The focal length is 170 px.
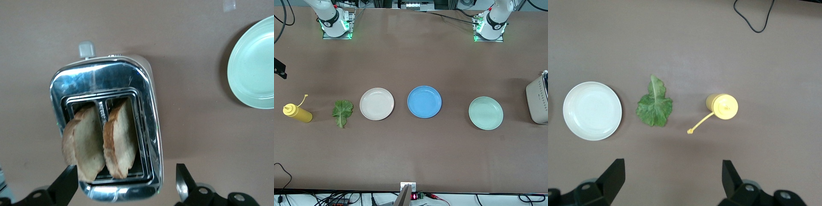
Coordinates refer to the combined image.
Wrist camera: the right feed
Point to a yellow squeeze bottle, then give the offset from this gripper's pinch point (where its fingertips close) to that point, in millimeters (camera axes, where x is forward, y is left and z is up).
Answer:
(722,107), offset (240, -99, 52)

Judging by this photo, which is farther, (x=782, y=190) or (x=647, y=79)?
(x=647, y=79)

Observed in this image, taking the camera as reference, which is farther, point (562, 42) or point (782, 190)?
point (562, 42)

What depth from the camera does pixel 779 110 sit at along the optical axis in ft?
1.88

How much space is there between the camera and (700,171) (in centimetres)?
59.0

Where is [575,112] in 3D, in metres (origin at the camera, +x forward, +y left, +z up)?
(0.566, 0.379, -0.029)

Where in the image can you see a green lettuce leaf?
(654, 107)

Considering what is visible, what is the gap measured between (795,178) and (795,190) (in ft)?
0.15

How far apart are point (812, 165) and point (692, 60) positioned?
0.57 metres

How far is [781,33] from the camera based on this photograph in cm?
55.4

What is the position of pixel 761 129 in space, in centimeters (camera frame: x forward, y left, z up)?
(57.8, -26.4, -9.1)

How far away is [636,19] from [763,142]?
1.991ft

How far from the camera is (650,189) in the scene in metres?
0.60

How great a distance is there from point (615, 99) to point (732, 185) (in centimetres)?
52.5

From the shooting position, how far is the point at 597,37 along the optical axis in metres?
0.56

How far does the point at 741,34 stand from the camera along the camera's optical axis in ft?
1.82

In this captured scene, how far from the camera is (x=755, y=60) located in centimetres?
56.1

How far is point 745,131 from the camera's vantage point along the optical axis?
0.58 meters

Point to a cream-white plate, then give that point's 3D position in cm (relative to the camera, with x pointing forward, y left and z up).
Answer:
(592,111), at (56.9, 32.4, -2.5)
